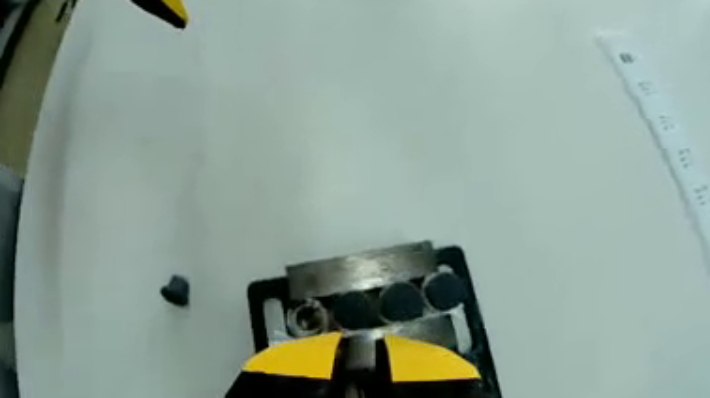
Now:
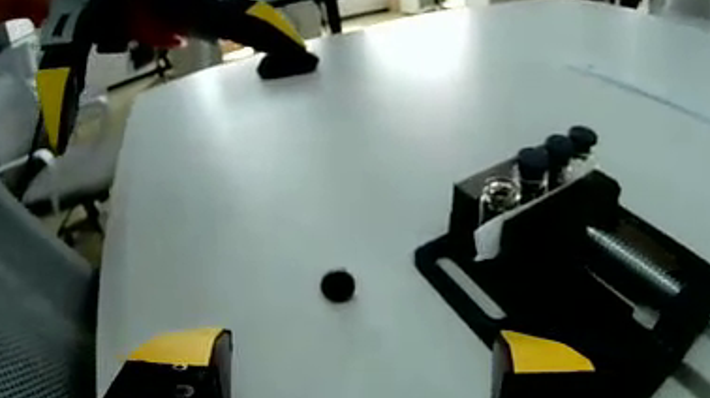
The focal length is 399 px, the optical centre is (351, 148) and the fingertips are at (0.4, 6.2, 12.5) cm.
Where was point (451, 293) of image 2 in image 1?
[259, 335]
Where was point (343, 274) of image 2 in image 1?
[183, 281]
